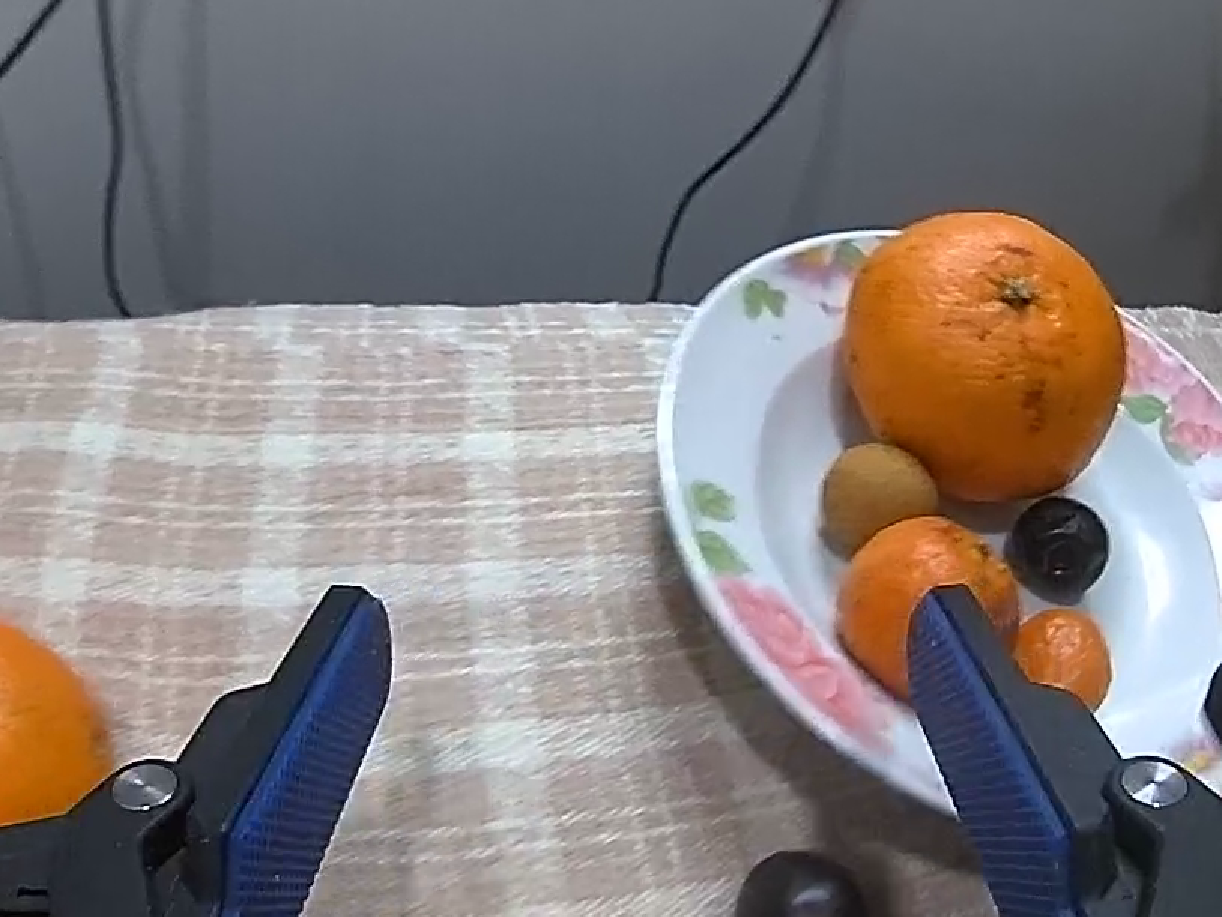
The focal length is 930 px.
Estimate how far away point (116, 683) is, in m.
0.154
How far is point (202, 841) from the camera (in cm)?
6.5
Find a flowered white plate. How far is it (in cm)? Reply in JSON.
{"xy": [1206, 578], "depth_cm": 20.8}
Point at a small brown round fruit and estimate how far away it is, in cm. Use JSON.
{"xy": [872, 489], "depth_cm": 19.6}
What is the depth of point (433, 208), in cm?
39.6
